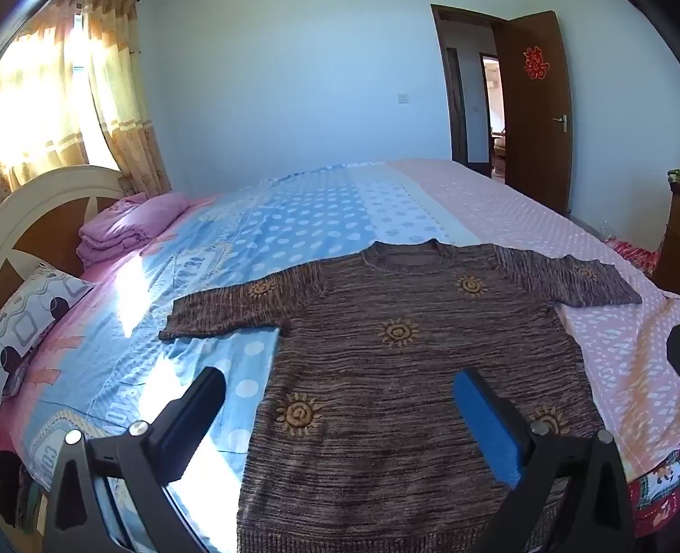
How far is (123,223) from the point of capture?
0.93 meters

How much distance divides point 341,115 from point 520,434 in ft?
8.05

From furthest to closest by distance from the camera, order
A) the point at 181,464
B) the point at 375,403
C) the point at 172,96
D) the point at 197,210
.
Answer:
the point at 172,96
the point at 197,210
the point at 375,403
the point at 181,464

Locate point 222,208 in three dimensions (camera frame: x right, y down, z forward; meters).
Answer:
(-0.516, -0.306, 1.114)

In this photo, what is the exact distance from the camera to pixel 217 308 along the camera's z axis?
0.45 metres

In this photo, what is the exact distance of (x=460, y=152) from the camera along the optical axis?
3590 millimetres

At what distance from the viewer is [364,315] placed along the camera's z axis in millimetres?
382

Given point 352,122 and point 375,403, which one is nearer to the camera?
point 375,403

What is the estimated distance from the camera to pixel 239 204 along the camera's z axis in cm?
109.9

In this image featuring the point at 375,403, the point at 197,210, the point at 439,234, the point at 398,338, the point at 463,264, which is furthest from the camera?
the point at 197,210

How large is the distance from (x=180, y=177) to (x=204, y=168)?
0.26 m

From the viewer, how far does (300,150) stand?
2.19 metres

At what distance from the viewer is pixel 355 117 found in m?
2.07

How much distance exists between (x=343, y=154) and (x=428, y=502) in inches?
95.12

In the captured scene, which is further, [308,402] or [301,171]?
[301,171]

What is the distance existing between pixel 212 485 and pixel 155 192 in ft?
6.33

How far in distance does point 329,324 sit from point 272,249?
0.33 metres

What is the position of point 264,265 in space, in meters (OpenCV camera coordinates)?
(-0.166, -0.025, 0.588)

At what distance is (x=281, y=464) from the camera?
8.63 inches

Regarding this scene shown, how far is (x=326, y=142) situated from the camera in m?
2.17

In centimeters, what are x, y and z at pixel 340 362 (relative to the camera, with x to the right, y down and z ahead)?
(0.0, 10.2, 31.8)

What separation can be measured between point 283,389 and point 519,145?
301.2 centimetres

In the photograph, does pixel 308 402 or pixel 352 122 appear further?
pixel 352 122
